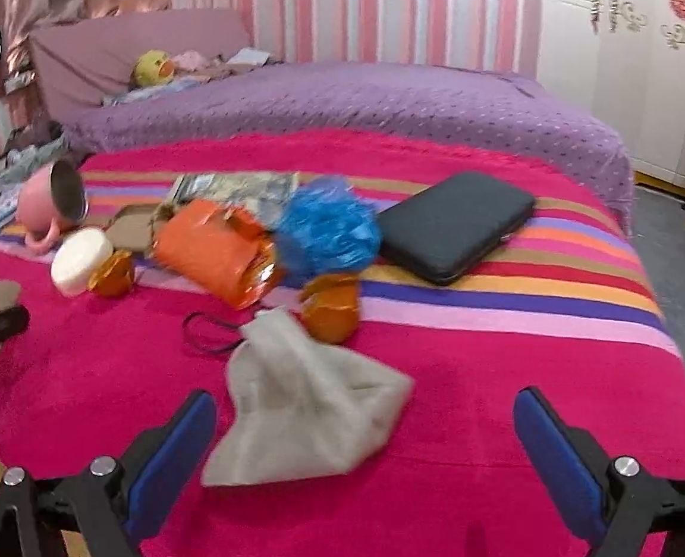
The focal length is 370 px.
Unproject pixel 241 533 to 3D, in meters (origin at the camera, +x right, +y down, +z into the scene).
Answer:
(-0.039, 0.095, 0.110)

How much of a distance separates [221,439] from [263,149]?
329 mm

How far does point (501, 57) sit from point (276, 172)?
8.851 ft

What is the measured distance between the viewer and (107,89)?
1407mm

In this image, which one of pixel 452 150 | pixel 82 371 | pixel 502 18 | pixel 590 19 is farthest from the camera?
pixel 502 18

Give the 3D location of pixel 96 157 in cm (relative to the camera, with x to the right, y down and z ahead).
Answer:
(-38.8, -18.8, 45.7)

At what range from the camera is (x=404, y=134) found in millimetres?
886

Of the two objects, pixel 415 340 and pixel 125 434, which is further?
pixel 415 340

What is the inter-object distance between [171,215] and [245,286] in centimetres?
7.9

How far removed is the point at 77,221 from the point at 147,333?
0.231 metres

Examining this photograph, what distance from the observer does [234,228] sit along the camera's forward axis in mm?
234

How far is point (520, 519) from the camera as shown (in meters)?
0.106

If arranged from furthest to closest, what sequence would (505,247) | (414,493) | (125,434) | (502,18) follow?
(502,18) → (505,247) → (125,434) → (414,493)

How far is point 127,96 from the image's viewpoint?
4.550ft

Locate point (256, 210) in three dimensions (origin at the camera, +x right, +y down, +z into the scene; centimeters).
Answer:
(-6.8, -5.4, 28.1)

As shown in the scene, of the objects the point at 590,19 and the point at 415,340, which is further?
the point at 590,19

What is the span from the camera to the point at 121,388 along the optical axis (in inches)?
6.48

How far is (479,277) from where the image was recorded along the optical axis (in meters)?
0.225

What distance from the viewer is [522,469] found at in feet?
0.407

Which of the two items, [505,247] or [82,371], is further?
[505,247]

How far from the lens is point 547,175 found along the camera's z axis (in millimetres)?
347

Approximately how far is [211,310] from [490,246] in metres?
0.189

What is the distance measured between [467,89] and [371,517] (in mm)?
1292
